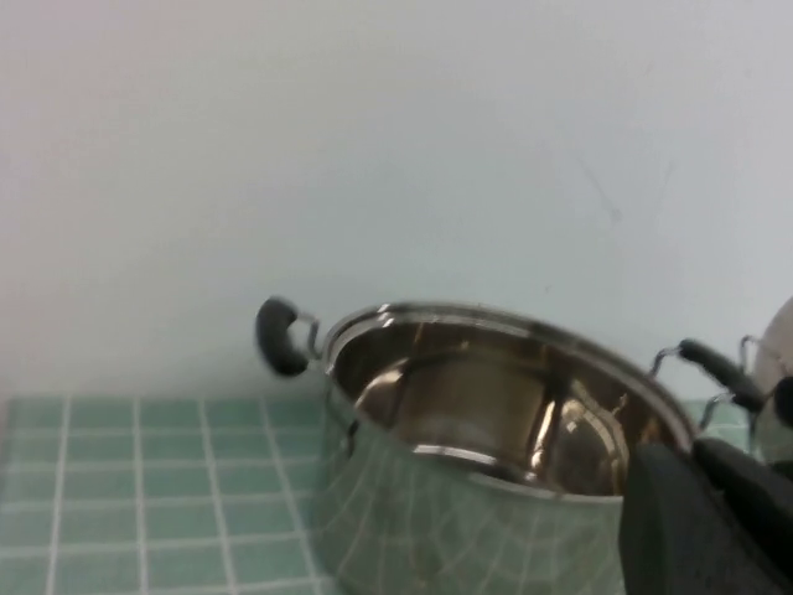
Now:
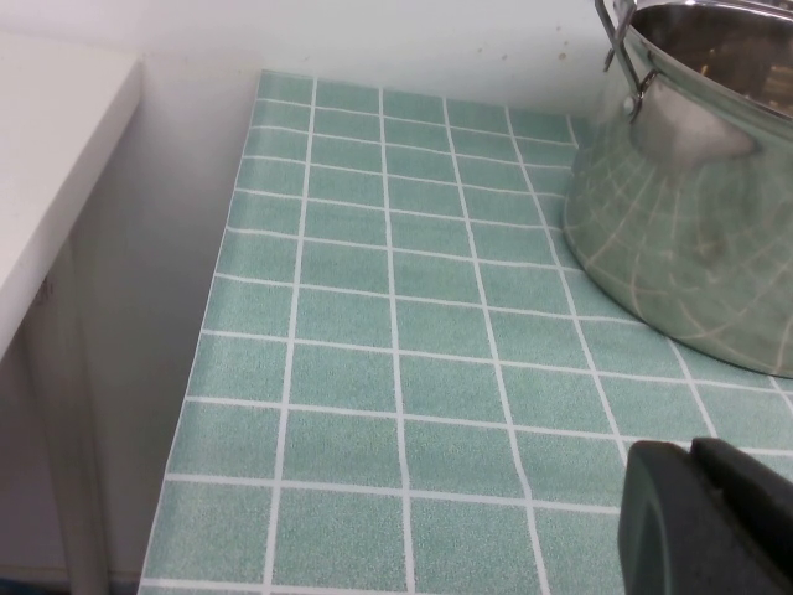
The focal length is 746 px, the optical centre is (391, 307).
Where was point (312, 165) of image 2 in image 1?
[63, 505]
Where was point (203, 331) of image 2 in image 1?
out of view
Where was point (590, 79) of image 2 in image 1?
hidden
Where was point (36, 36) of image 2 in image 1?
out of view
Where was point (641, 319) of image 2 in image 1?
out of view
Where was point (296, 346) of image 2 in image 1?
out of view
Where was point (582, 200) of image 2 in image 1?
[326, 513]
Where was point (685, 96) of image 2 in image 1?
[386, 443]
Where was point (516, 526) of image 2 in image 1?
out of view
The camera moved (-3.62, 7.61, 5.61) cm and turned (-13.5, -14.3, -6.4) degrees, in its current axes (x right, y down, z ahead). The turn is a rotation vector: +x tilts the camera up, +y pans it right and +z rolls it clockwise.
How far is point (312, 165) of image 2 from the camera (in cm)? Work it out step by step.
In image 1: (63, 505)
Lens distortion: small
Corrected for the turn = (63, 505) rotated by (13.5, 14.3, 6.4) degrees = (265, 293)
Parallax in y = 293 - 165 = 128 px
Pixels from centre = 293 - 307 = -14 px
Depth = (focal length · move down - pixels from centre · move ahead) / parallax = (746 · 7.61 - (-14) · 5.61) / 128 = (5677.06 - (-78.54)) / 128 = 5755.6 / 128 = 45.0 cm
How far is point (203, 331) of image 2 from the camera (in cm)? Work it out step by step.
In image 1: out of view, so can't triangulate
Depth ≈ 33.2 cm
